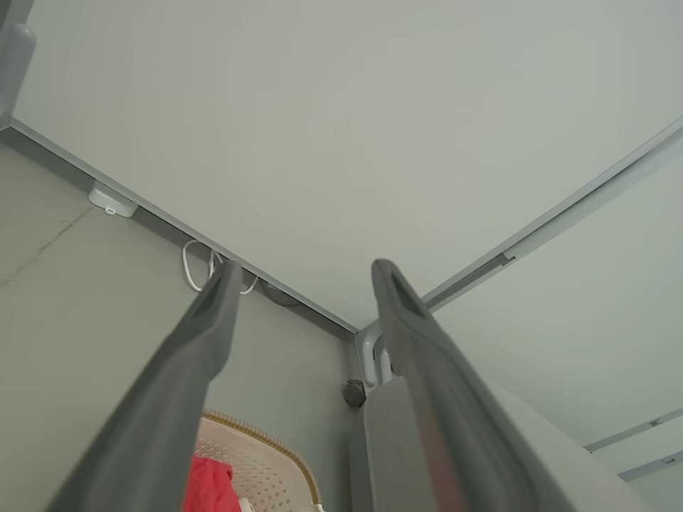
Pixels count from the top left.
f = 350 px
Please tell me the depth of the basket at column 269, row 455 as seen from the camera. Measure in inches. ~19.3 in.
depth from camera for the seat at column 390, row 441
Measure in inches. ~25.1 in.
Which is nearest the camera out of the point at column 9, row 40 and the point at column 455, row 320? The point at column 9, row 40.
